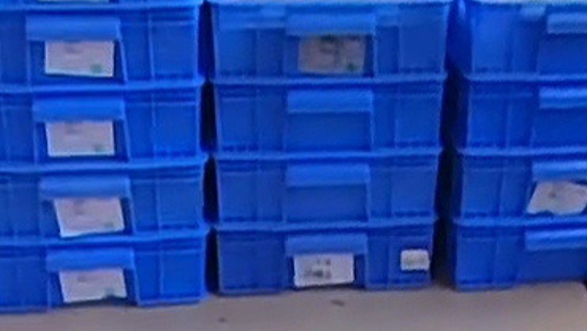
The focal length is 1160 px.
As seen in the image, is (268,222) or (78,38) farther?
(268,222)

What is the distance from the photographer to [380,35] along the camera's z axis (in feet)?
4.725

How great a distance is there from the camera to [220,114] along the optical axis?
57.01 inches

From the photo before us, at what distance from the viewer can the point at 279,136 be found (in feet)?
4.823

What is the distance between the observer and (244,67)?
4.741 feet

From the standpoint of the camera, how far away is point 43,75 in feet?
4.396

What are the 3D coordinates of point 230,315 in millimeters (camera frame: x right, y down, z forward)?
(-80, 191, 1492)

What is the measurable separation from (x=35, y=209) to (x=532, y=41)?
64.6 cm

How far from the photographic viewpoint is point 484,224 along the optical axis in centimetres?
151.7

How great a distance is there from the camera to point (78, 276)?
148.5cm

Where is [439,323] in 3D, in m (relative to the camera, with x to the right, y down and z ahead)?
(0.187, 0.204, 1.490)

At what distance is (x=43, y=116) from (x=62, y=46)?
0.291 feet

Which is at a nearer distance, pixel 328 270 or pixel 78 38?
pixel 78 38

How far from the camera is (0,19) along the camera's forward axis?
4.279 ft

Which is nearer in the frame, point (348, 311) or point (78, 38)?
point (78, 38)

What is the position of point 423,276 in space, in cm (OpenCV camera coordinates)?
(17.5, 14.9, 156.2)

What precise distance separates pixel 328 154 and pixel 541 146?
0.901 ft

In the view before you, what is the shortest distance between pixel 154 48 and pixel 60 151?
16.3 cm

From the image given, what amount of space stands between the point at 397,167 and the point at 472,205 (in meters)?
0.115

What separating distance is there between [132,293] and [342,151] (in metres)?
0.325

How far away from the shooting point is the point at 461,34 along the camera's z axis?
145.1 centimetres
